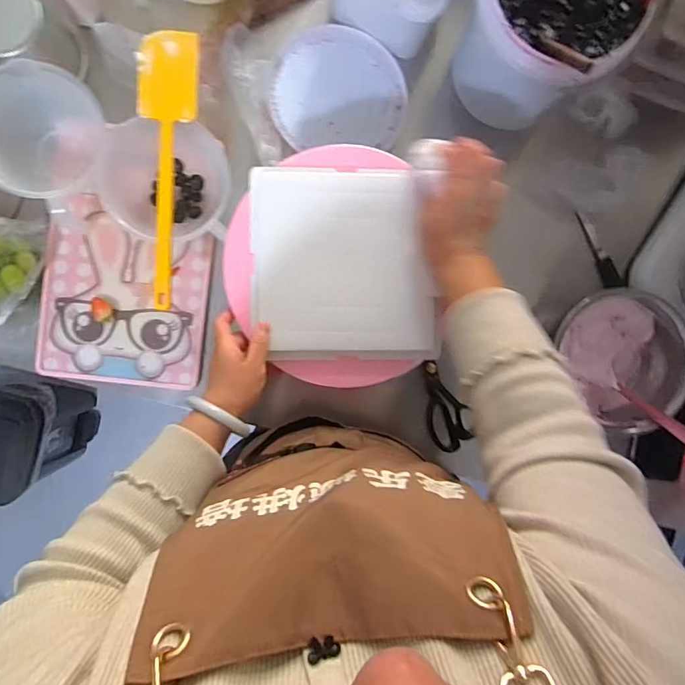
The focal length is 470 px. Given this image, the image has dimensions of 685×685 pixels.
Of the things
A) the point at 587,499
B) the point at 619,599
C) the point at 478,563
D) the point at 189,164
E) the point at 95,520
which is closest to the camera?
the point at 619,599

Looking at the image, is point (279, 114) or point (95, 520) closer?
point (95, 520)

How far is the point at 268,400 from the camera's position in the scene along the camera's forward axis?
31.36 inches

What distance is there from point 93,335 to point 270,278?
290 millimetres

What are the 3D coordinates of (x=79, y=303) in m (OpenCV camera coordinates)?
(-0.365, -0.053, 0.665)

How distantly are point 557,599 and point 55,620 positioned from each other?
333 mm

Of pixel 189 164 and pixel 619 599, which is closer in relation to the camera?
pixel 619 599

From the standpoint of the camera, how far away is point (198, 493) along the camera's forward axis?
18.43 inches

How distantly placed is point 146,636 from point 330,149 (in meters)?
0.521

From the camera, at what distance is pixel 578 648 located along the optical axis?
0.726 ft

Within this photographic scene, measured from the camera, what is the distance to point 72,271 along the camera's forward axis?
669 millimetres

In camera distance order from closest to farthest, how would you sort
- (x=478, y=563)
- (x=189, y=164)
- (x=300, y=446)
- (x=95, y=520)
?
(x=478, y=563)
(x=95, y=520)
(x=300, y=446)
(x=189, y=164)

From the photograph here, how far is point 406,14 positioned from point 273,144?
0.776 feet

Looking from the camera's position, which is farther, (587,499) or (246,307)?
(246,307)

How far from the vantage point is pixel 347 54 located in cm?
67.7

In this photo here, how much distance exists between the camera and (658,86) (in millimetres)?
687

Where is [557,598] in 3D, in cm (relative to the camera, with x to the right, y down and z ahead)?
(11.3, 13.5, 24.2)

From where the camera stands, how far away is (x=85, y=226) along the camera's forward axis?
0.664m

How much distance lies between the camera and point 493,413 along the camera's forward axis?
437 millimetres

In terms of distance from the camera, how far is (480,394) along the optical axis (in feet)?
1.465

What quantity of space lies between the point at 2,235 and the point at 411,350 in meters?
0.533

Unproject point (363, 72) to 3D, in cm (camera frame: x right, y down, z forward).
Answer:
(3.1, -38.9, 68.1)

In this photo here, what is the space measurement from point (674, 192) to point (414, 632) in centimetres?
76.8
